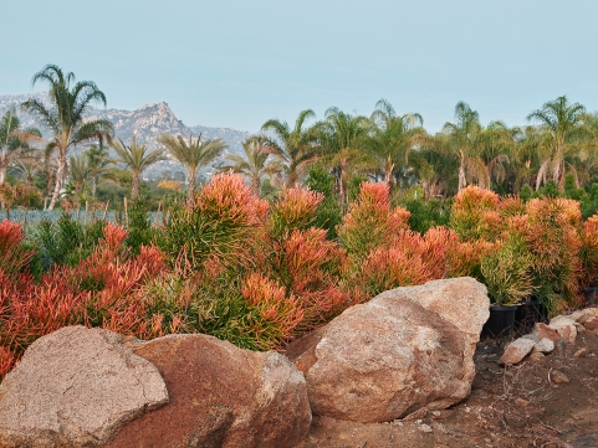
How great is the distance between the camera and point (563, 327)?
7.14 m

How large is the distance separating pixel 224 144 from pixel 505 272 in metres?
29.7

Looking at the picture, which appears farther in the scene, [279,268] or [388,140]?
[388,140]

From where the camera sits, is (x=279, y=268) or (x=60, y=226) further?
(x=60, y=226)

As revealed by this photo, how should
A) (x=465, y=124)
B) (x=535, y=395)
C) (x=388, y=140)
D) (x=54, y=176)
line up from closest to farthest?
(x=535, y=395)
(x=388, y=140)
(x=465, y=124)
(x=54, y=176)

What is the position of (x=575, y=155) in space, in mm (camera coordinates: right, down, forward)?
(16968, -4223, 39858)

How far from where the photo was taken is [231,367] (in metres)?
4.05

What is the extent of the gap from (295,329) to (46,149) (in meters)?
41.4

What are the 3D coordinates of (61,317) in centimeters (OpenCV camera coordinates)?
(-151, 60, 448)

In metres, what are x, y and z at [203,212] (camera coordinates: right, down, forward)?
(-0.75, -0.09, 5.48)

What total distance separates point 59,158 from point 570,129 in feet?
92.2

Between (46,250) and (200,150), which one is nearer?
(46,250)

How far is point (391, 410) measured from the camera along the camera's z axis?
4863 mm

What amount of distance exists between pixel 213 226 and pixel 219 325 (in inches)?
31.4

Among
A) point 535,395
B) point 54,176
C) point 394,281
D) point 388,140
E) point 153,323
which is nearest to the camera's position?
point 153,323

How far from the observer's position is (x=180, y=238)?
5562 millimetres

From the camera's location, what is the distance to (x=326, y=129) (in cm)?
3217

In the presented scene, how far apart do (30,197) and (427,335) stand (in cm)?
3549

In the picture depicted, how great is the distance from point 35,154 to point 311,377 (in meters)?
59.8

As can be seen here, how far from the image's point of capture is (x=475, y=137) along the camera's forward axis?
3795 centimetres

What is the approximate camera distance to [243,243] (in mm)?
5781

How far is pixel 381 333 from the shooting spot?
16.7 feet

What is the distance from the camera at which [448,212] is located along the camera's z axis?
16.1 metres
